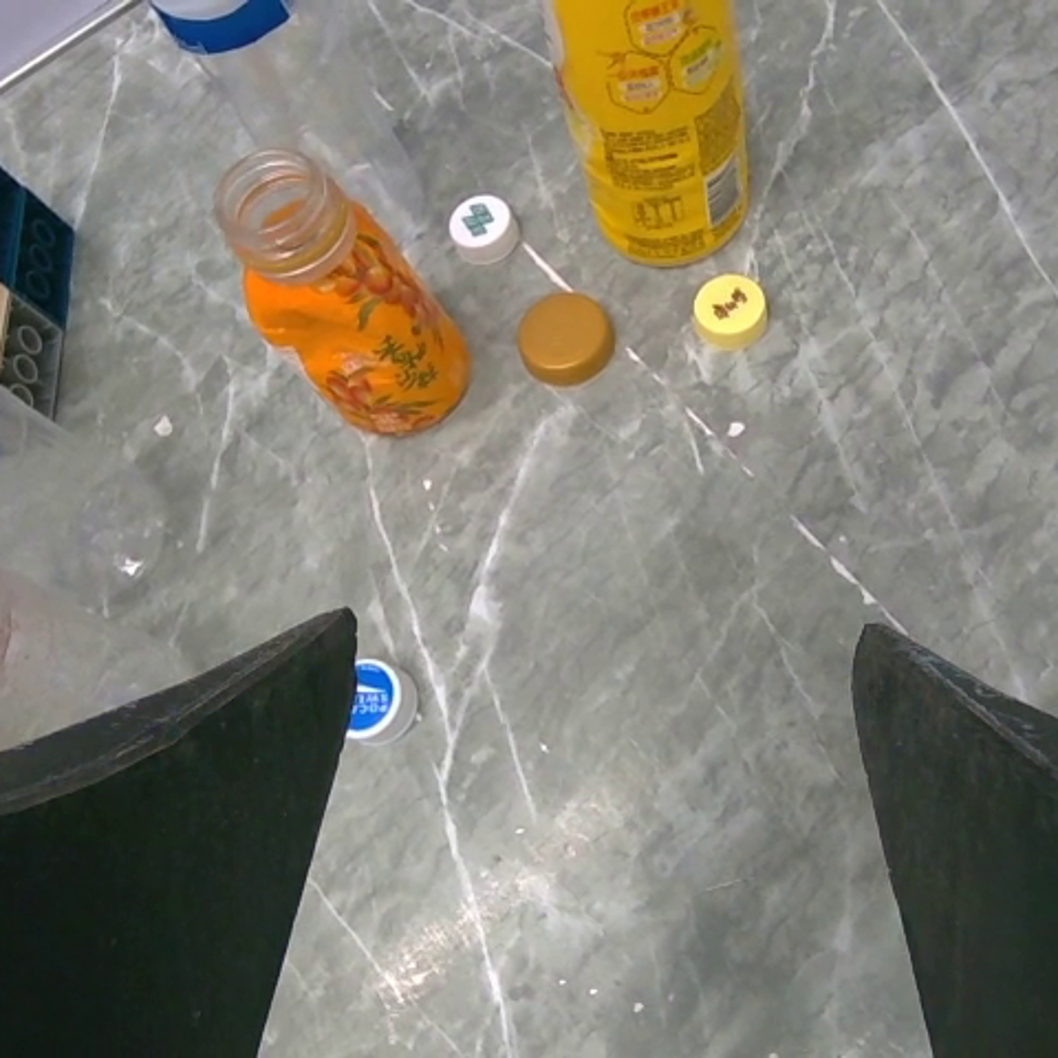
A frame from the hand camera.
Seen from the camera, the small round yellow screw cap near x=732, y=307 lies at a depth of 0.351 m.
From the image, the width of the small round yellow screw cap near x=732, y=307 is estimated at 0.029 m.
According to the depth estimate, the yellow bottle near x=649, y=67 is 0.284 m from the camera.
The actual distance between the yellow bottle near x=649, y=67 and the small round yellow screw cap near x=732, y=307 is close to 0.098 m.
